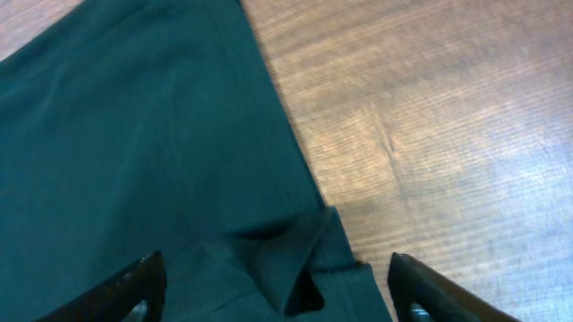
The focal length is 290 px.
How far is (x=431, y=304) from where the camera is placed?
0.071 meters

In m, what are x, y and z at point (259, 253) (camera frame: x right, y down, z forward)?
(-0.014, 0.054, 0.166)

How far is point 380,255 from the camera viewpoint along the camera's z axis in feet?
0.497

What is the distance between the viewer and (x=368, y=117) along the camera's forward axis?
159 millimetres

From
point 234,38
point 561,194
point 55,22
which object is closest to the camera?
point 561,194

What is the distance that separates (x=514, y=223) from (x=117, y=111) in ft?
0.793

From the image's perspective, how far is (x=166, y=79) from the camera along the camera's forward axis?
0.626ft

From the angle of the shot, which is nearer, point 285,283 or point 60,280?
point 285,283

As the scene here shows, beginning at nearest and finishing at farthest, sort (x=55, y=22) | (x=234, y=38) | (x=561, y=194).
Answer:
(x=561, y=194) < (x=234, y=38) < (x=55, y=22)

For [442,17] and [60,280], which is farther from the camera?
[60,280]

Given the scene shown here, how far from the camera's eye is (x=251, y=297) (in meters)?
0.166

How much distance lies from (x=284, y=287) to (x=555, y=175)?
0.145 m

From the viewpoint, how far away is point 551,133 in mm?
138

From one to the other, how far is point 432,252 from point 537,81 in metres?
0.099

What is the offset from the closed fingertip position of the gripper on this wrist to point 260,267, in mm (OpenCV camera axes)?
(-13, 26, 69)

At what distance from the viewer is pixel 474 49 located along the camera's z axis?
150 mm

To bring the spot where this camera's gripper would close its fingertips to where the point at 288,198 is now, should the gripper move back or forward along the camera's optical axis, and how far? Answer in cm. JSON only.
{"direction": "forward", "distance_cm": 7.0}

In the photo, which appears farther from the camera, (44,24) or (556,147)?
(44,24)

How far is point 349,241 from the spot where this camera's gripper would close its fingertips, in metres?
0.071

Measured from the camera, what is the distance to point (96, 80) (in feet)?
0.671

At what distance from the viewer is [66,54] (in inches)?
8.42

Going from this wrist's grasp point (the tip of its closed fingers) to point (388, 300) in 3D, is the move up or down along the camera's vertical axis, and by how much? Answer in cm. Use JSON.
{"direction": "down", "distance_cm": 3.7}

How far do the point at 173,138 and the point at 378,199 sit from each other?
130 mm

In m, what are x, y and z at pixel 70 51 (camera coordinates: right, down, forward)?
(-0.158, -0.080, 0.213)

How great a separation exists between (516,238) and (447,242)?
31 mm

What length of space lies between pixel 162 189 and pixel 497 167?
0.189 m

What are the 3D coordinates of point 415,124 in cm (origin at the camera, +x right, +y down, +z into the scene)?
(7.0, -1.9, 15.3)
